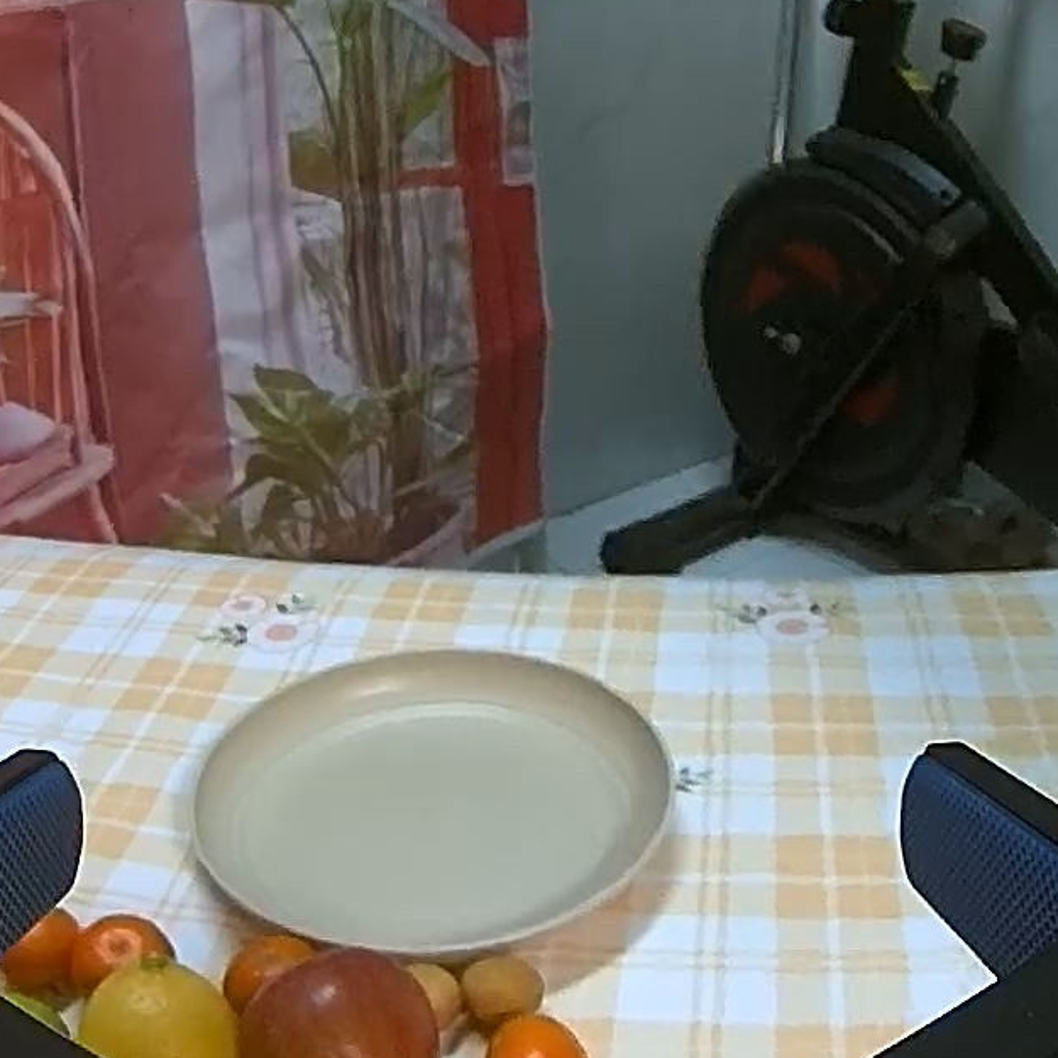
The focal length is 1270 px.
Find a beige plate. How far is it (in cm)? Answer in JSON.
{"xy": [412, 801], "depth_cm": 52.4}
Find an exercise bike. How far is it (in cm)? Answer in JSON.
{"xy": [891, 327], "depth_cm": 145.0}
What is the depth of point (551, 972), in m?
0.436
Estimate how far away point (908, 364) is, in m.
1.458
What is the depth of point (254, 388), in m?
1.091
